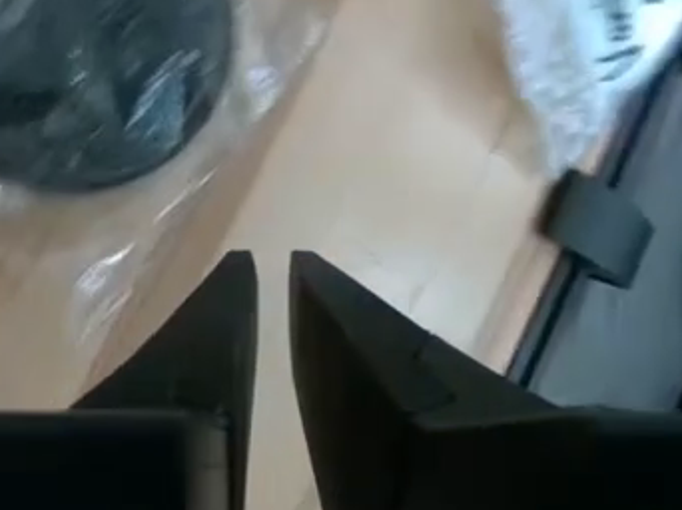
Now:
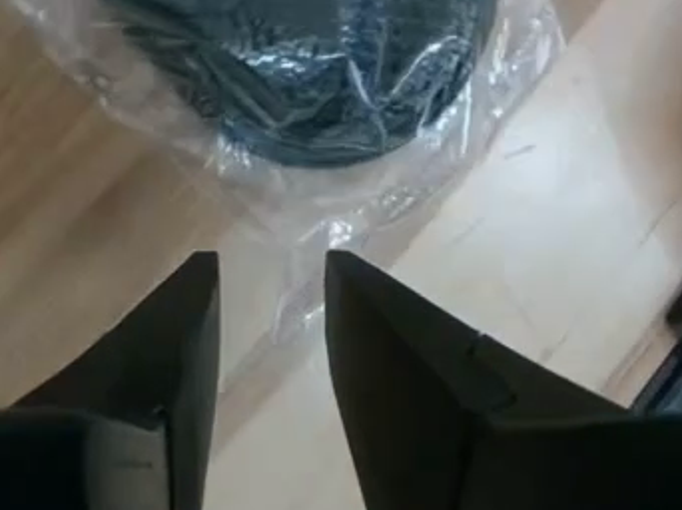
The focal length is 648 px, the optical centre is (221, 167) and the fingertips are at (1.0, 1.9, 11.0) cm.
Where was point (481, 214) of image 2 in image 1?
[302, 172]
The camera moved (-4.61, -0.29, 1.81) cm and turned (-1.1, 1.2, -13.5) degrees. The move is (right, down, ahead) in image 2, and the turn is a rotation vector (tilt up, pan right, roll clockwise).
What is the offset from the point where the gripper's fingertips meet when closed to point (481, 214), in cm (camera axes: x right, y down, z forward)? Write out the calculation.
Match in image 1: (302, 172)
Lens distortion: small
Corrected for the turn = (302, 172) rotated by (1.1, -1.2, 13.5) degrees = (286, 177)
Disparity in x = 286 − 481 = -195 px
Pixels from centre = 286 − 221 = 65 px
Depth = (focal length × move right − pixels from centre × move ahead) ÷ disparity = (648 × (-4.61) − 65 × 1.81) ÷ (-195) = (-2987.28 − 117.65) ÷ (-195) = -3104.93 ÷ (-195) = 15.9 cm
Right of the camera = (x − centre x) × depth ÷ focal length = (481 − 221) × 15.9 ÷ 648 = 6.4 cm
Down from the camera = (y − centre y) × depth ÷ focal length = (214 − 167) × 15.9 ÷ 648 = 1.2 cm
Offset = (right, down, depth) − fingertips = (6.4, 1.2, 15.9) − (1.0, 1.9, 11.0) = (5.4, -0.7, 4.9) cm
Between the fingers? no
